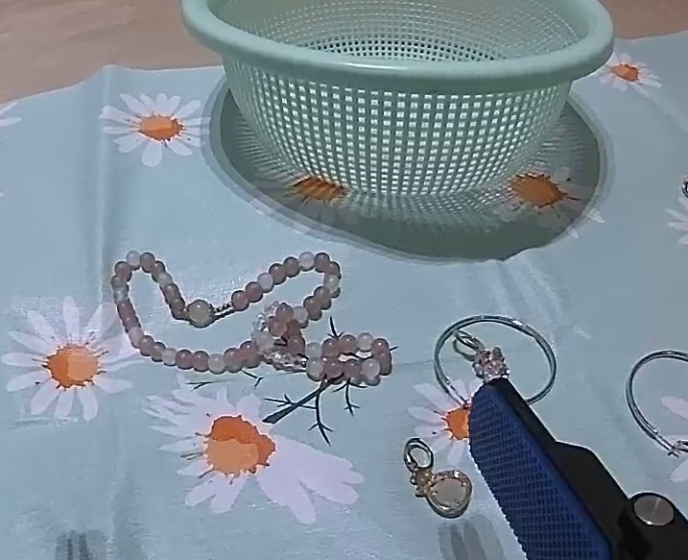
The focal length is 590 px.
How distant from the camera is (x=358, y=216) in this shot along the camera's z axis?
251 millimetres

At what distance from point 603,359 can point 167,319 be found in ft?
0.527

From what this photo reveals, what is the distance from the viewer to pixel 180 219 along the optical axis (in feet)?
0.805

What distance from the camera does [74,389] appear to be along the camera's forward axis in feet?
0.601

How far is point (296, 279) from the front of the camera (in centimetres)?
22.7

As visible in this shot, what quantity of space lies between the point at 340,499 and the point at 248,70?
0.164 meters

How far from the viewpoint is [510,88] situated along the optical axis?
0.631 ft

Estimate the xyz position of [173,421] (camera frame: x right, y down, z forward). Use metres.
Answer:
(-0.052, 0.045, 0.178)

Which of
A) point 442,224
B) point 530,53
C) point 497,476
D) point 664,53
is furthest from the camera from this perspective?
point 664,53

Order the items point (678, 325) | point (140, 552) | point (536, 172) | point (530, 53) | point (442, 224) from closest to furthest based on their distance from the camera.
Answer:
point (140, 552), point (678, 325), point (442, 224), point (536, 172), point (530, 53)

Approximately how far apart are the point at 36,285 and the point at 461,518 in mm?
180

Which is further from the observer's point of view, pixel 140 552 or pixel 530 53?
pixel 530 53

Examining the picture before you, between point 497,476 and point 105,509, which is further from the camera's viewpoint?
point 105,509

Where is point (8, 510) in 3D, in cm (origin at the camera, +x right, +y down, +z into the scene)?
(-9.6, 7.3, 14.8)

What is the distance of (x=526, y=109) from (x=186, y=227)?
5.75 inches

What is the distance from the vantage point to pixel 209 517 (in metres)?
0.155

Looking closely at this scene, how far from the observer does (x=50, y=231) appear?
0.784ft

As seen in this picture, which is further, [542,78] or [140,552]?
[542,78]

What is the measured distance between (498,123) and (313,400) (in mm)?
121

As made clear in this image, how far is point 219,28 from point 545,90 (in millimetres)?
129

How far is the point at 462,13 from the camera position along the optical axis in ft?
1.116

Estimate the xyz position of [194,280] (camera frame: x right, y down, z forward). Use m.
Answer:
(-0.057, 0.000, 0.223)

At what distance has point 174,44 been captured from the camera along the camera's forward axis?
0.382 meters
